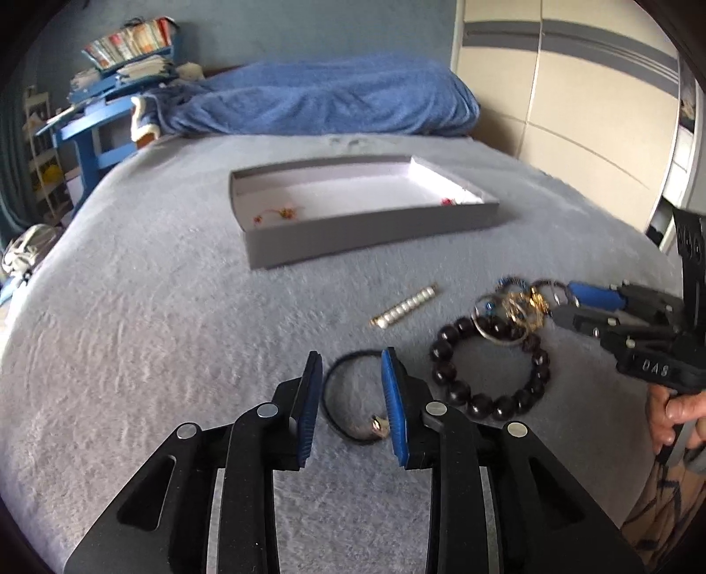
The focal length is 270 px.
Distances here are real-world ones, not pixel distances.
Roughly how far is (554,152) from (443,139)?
0.771m

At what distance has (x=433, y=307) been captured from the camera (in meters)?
0.191

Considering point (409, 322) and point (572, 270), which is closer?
point (409, 322)

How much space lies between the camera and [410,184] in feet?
1.271

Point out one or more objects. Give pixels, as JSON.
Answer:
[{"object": "thin black bracelet", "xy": [353, 392]}]

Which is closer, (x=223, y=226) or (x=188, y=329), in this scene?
(x=188, y=329)

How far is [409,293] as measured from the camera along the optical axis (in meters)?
0.202

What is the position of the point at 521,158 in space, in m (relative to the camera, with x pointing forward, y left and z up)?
(1.259, -1.010, 0.802)

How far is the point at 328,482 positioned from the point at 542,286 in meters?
0.252

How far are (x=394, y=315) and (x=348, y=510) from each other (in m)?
0.124

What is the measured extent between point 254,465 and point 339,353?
4.21 inches

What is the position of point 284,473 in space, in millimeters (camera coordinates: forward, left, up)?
(100, 31, -82)

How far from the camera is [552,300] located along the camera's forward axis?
0.685 ft

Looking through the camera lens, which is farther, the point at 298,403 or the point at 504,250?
the point at 504,250

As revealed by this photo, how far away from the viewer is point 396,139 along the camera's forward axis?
761 millimetres

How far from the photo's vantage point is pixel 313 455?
0.109 metres

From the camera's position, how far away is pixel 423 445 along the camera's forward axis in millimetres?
65

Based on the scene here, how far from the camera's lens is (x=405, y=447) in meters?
0.065
